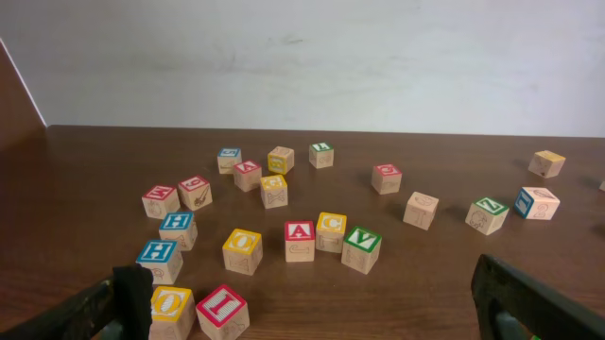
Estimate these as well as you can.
In the robot's view, is the block near [242, 246] narrower than 6 cm? Reply YES or NO.
YES
The location of the red-lettered cube near [161, 199]: how do I move the block near [242, 246] there, using the camera's left/right, up/down and forward/back?
11.0 cm to the left, 4.0 cm up, 6.5 cm forward
